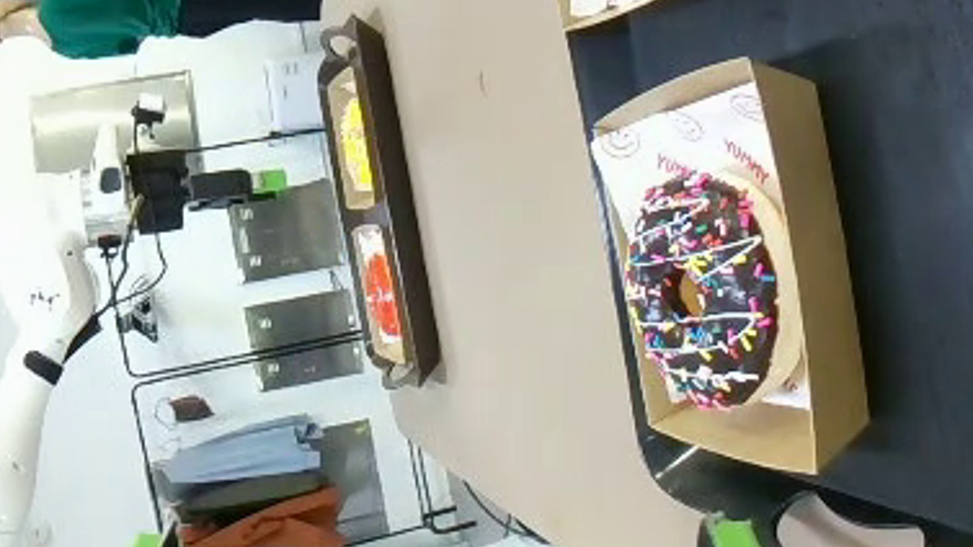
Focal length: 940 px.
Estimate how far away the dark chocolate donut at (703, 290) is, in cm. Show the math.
Real span ≈ 8.9 cm
Edges: (703, 176), (703, 406)
Apparent span = 406 - 176 = 230 px
Depth = focal length * real span / apparent span = 940 * 8.9 / 230 = 36.4 cm
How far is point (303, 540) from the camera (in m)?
4.229
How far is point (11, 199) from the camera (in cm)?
91.4
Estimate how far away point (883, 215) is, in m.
0.288
